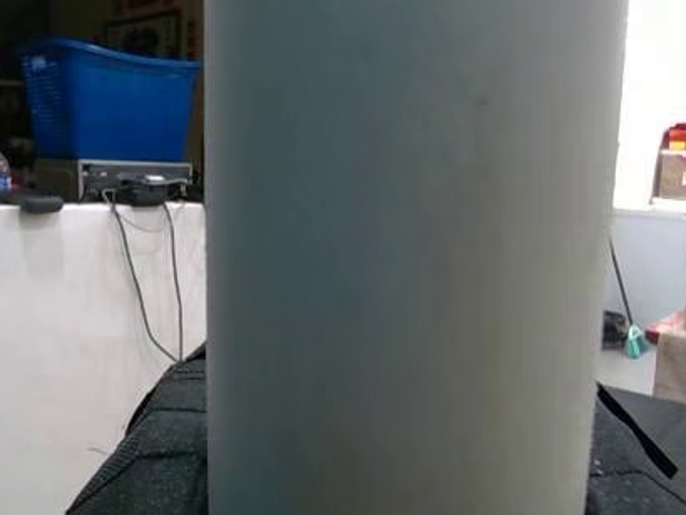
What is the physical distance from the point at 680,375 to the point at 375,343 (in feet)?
3.915

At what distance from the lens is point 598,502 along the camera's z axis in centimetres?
6.8

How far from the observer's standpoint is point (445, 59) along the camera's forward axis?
55 millimetres

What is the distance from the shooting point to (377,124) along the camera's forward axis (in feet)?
0.184

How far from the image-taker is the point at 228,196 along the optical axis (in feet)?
0.202

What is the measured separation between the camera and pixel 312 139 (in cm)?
5.7

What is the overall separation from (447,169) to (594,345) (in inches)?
0.94

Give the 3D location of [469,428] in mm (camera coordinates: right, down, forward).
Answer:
(11, 15, 58)

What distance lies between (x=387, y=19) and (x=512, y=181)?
0.056 feet

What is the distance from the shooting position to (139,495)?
64mm

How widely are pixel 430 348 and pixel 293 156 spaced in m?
0.020

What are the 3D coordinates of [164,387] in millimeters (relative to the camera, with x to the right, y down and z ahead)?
(-22, 16, 83)

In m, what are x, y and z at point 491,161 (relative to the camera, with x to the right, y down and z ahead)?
(0.012, -0.008, 0.057)

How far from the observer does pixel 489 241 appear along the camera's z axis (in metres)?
0.058

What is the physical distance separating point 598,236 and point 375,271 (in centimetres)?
2.2

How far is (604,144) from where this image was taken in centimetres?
6.3

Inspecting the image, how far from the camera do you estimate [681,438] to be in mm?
688
